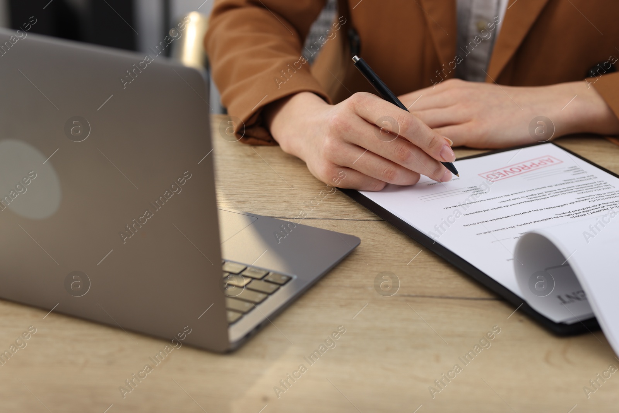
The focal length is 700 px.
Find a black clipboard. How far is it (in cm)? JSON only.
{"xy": [476, 270], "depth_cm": 62.9}
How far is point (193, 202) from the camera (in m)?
0.50
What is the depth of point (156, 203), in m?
0.51
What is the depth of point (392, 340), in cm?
55.9
